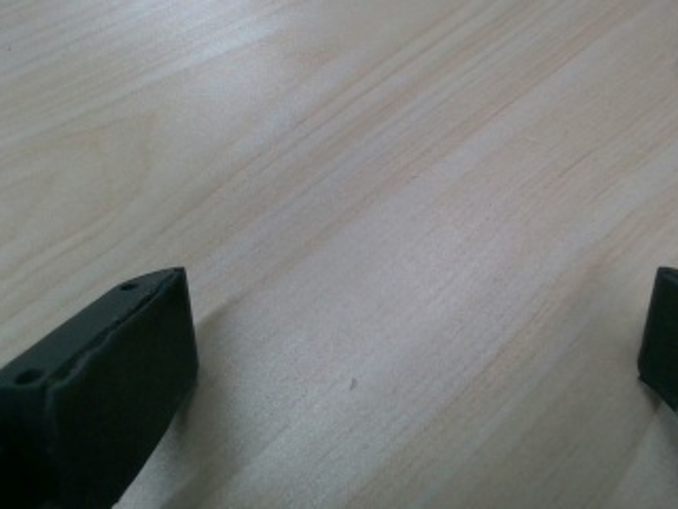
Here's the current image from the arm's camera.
Can you tell if the spot at pixel 352,107 is more than 60 mm away from the camera? Return a boolean. -> true
For this image, determine the depth of the spot at pixel 352,221. -> 116 mm
Checking: how far is the spot at pixel 520,431 from the spot at pixel 352,221? -> 61 mm
I'd like the distance from the camera to the spot at pixel 604,232. -> 110 mm
Find the real distance, not the image one, between the spot at pixel 573,459 and the spot at pixel 604,232. -> 55 mm
How far does the camera sit from the spot at pixel 54,416? -> 55 mm
Determine whether the spot at pixel 520,431 is positioned at a distance of less than 54 mm from the camera. Return a boolean. -> false
